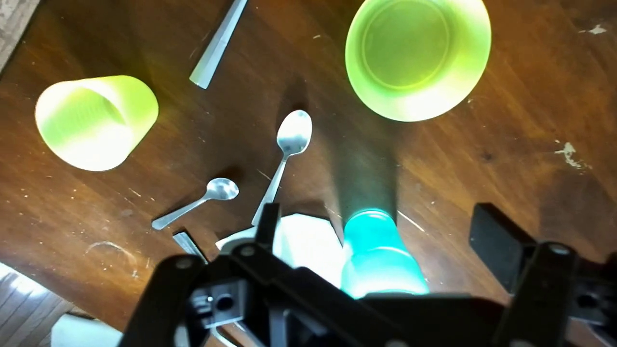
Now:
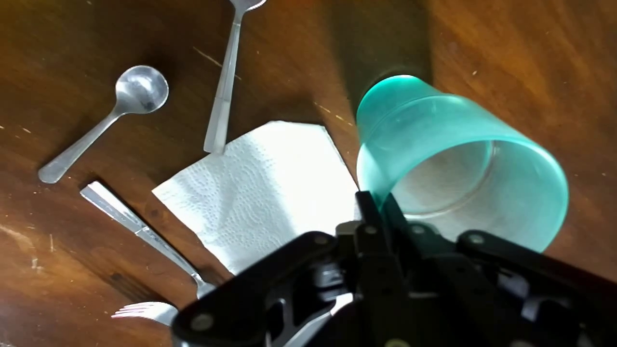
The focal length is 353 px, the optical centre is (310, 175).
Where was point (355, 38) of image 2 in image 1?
[354, 175]
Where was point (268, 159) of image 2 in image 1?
[290, 234]
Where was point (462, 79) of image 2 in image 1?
[423, 205]
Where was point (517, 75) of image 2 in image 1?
[463, 207]
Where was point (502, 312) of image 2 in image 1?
on the gripper
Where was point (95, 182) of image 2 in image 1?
[183, 232]
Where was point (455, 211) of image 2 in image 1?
hidden
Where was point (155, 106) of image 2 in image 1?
[228, 197]
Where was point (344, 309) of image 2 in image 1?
on the gripper
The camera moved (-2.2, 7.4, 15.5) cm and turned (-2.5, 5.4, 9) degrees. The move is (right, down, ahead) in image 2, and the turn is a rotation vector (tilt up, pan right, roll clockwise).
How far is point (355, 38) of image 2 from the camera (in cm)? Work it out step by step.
Same point in image 1: (354, 175)
Lens distortion: small
Corrected for the turn = (354, 175) rotated by (2.5, -5.4, -9) degrees = (319, 155)
Shift in y = 155 − 38 = 117 px
Pixels from centre = 155 − 175 = -20 px
Depth = (focal length × move down − pixels from centre × move ahead) / shift = (353 × 7.4 − (-20) × 15.5) / 117 = (2612.2 − (-310)) / 117 = 2922.2 / 117 = 25.0 cm
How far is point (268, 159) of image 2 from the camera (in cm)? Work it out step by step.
Same point in image 1: (290, 234)
Lens distortion: small
Corrected for the turn = (290, 234) rotated by (2.5, -5.4, -9) degrees = (265, 224)
Shift in y = 224 − 159 = 65 px
Pixels from centre = 224 − 175 = 49 px
Depth = (focal length × move down − pixels from centre × move ahead) / shift = (353 × 7.4 − 49 × 15.5) / 65 = (2612.2 − 759.5) / 65 = 1852.7 / 65 = 28.5 cm
